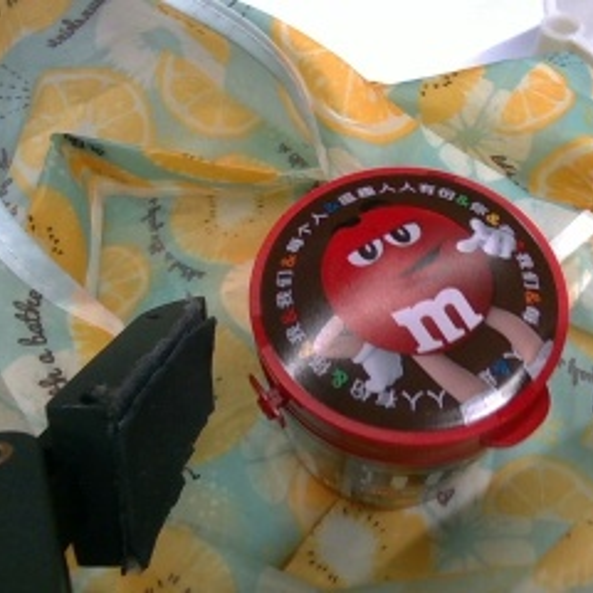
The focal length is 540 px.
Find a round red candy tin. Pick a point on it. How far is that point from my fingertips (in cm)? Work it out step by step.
Where the fingertips would meet: at (404, 332), depth ≈ 11.4 cm
Round red candy tin: at (411, 307), depth ≈ 10.4 cm
Ahead = object depth - fingertip depth = 10.4 - 11.4 = -1.0 cm
Right of the fingertips ≈ 0.1 cm
Down from the fingertips ≈ -0.5 cm
Straight-line distance = √(ahead² + right² + down²) = √((-1.0)² + 0.1² + (-0.5)²) = 1.1 cm
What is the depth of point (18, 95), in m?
0.15
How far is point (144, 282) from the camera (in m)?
0.19
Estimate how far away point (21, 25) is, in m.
0.14
